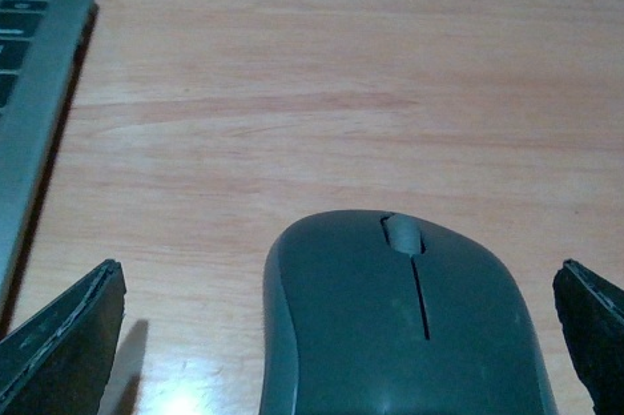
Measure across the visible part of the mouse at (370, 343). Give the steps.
Actual size ≈ 5.0 cm
Edge pixels: (265, 343), (538, 343)
Apparent size = 538 − 265 = 273 px
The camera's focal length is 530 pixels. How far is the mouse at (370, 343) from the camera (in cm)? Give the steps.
Depth = focal length × actual size ÷ apparent size = 530 × 5.0 ÷ 273 = 9.7 cm
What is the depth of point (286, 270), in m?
0.11
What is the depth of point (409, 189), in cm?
16.7
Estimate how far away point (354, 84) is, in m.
0.20
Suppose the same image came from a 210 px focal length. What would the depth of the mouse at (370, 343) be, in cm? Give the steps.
Depth = focal length × actual size ÷ apparent size = 210 × 5.0 ÷ 273 = 3.8 cm
